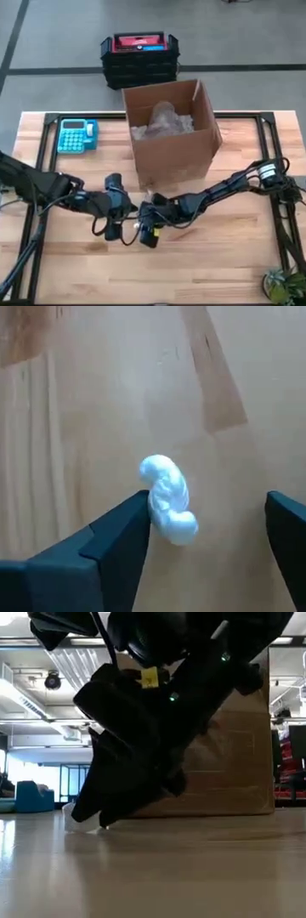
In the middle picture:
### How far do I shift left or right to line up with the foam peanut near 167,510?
0.019 metres left

